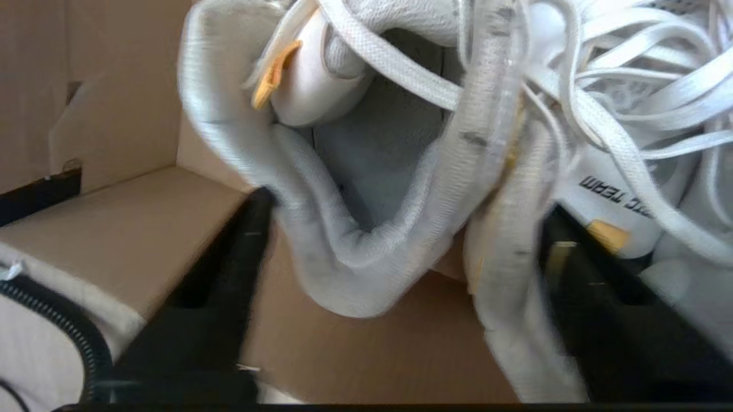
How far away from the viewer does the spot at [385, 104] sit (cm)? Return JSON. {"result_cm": 16.1}
